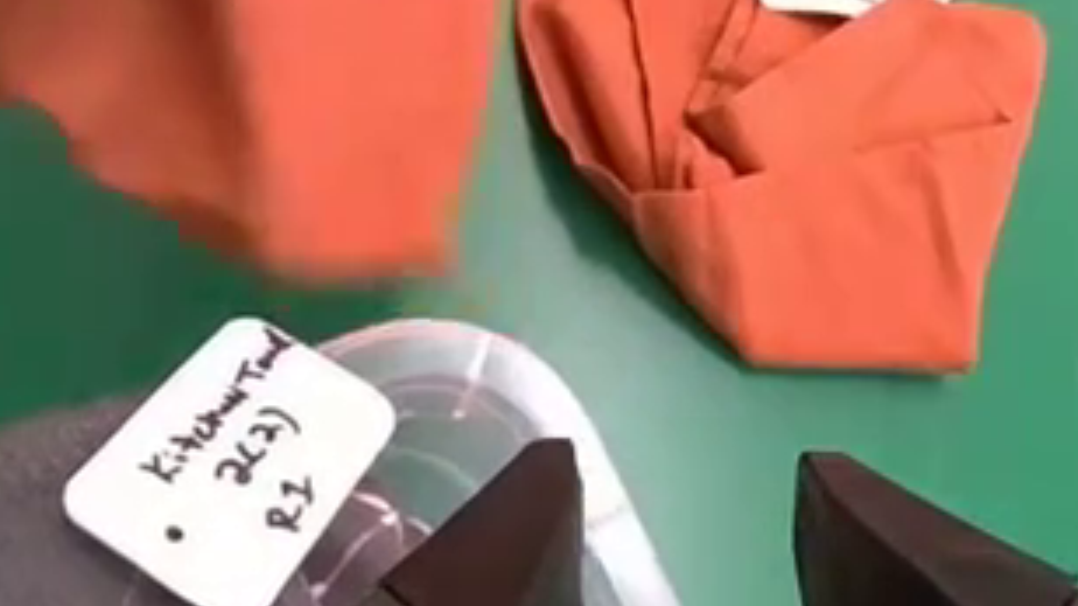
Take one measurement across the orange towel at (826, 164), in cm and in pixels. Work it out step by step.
True size ≈ 17.5 cm
Endpoints: (525, 53), (998, 228)
Apparent size = √((998 − 525)² + (228 − 53)²) = 504 px
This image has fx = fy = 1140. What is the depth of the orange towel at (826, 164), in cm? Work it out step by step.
Depth = focal length × true size / apparent size = 1140 × 17.5 / 504 = 39.6 cm
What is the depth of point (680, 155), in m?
0.373
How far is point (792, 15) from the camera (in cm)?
41.2
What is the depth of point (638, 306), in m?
0.382
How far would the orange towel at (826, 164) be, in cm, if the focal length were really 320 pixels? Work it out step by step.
Depth = focal length × true size / apparent size = 320 × 17.5 / 504 = 11.1 cm
